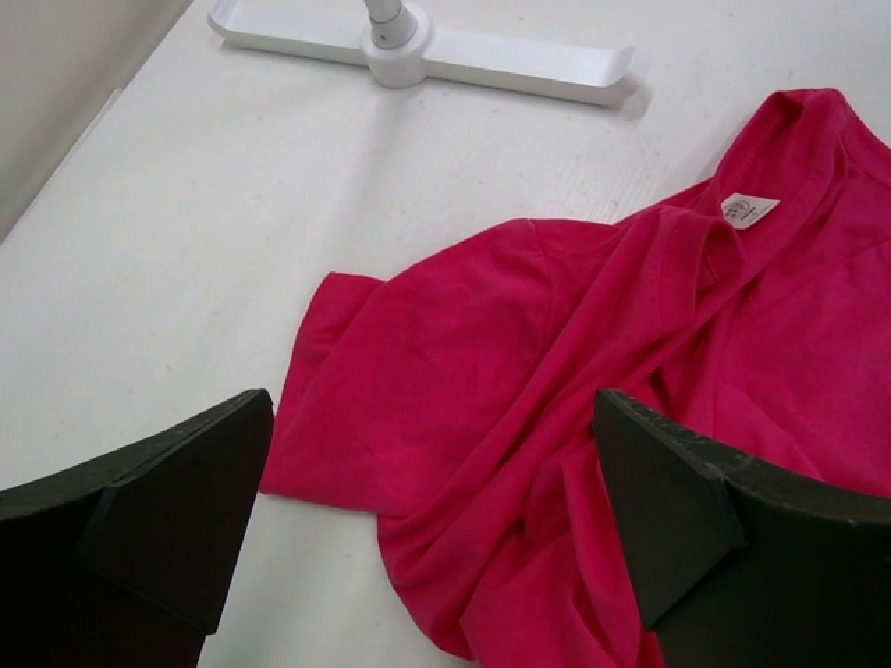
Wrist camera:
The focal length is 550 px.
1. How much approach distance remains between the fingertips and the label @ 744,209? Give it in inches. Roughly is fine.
7
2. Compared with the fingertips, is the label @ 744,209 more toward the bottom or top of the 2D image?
top
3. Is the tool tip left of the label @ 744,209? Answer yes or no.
yes
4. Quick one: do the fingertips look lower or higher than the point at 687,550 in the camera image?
higher
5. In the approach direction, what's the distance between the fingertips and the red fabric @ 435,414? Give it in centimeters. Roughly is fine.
9
